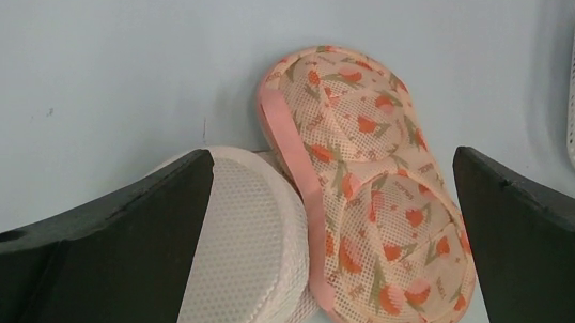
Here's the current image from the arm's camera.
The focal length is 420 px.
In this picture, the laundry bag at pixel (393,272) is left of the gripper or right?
From what I can see, right.
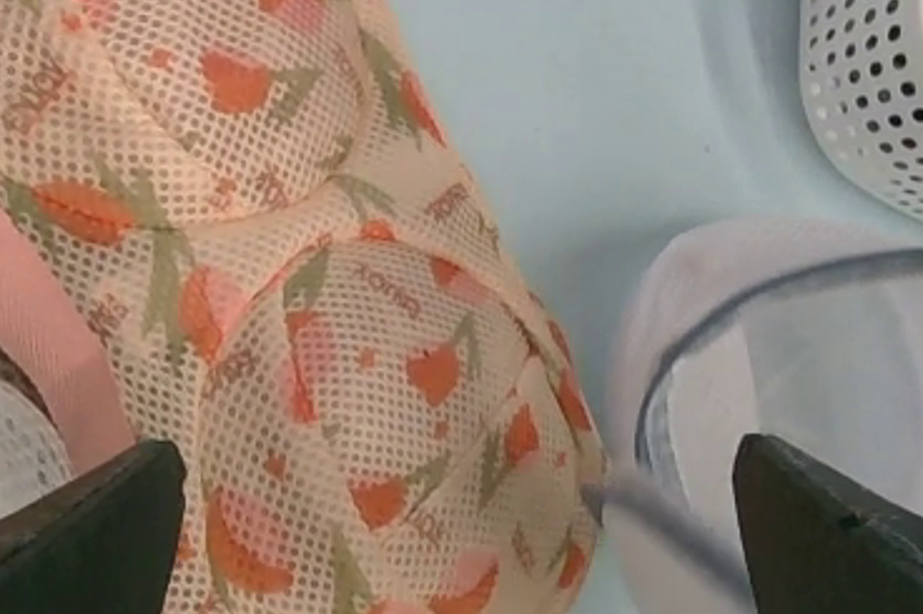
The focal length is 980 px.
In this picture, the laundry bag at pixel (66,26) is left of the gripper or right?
From what I can see, left.
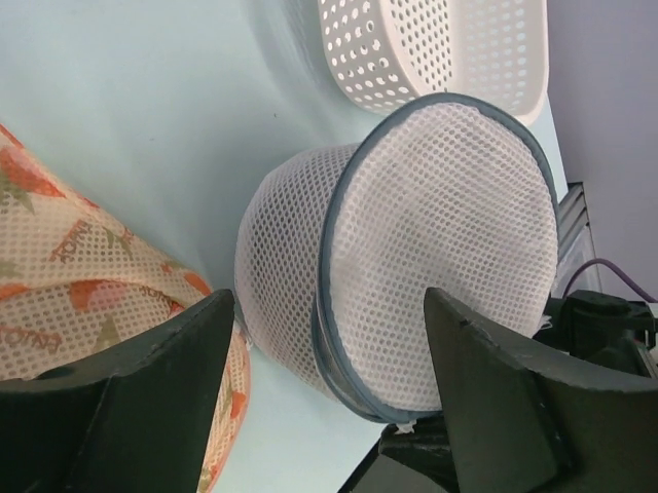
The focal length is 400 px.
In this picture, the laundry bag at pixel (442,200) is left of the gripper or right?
From what I can see, right.
